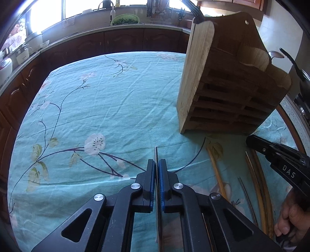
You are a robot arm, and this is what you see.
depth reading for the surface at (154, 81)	254 mm.
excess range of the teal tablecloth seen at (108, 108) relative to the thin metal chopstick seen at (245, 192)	66 mm.
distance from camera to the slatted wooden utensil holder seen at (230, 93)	119 mm.
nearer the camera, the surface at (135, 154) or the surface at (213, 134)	The surface at (135, 154).
